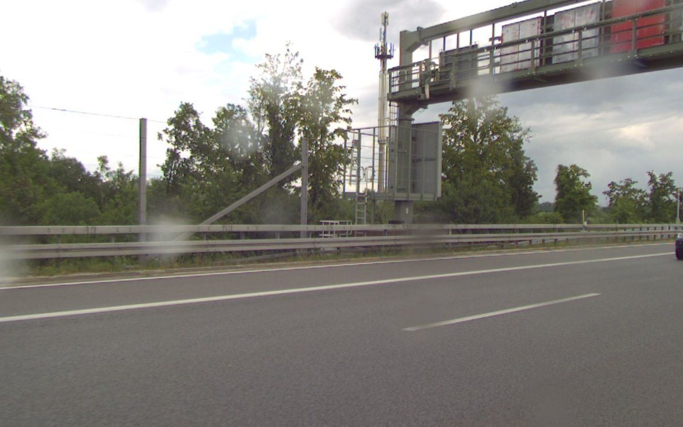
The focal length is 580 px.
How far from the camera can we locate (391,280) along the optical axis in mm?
12924

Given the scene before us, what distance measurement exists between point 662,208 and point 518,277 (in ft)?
237

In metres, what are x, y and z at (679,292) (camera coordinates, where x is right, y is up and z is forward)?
(6.69, -1.52, 11.91)

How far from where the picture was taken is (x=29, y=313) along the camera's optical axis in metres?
8.15

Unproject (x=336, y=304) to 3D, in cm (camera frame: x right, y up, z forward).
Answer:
(-9, -145, 954)

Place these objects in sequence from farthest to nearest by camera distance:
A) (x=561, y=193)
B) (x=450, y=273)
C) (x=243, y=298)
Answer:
1. (x=561, y=193)
2. (x=450, y=273)
3. (x=243, y=298)

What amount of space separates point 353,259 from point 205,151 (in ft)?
60.7

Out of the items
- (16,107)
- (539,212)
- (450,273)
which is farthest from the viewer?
(539,212)

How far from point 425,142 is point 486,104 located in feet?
99.6

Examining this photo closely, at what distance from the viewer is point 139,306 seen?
896 cm

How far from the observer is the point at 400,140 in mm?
24187

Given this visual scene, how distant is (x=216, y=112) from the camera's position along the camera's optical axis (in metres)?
39.5

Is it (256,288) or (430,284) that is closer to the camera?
(256,288)

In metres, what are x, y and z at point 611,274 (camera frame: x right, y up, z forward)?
(6.93, -1.51, 15.32)

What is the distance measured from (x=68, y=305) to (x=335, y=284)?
17.6 ft

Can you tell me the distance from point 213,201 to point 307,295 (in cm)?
2289

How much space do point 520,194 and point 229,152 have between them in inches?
1301

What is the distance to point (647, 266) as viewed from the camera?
18.1m

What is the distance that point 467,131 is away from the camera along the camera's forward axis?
169 ft

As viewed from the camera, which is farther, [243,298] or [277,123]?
[277,123]

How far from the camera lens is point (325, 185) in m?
38.4

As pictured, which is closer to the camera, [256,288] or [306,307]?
[306,307]

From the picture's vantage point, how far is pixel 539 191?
57736 mm
